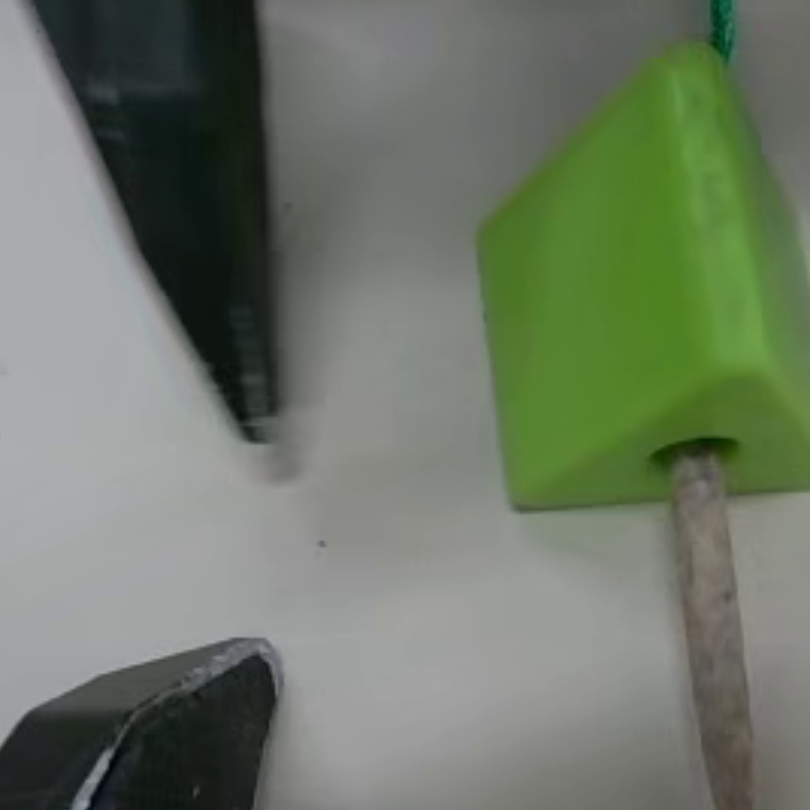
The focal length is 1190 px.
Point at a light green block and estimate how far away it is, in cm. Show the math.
Position in the image: (645, 285)
Edges: (626, 86), (669, 446)
Size in pixels = √((669 − 626)² + (446 − 86)²) = 363 px
Actual size ≈ 2.9 cm
Depth = focal length × actual size / size in pixels = 1190 × 2.9 / 363 = 9.5 cm
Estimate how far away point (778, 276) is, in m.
0.100
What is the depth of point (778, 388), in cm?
9.3
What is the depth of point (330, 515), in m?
0.107
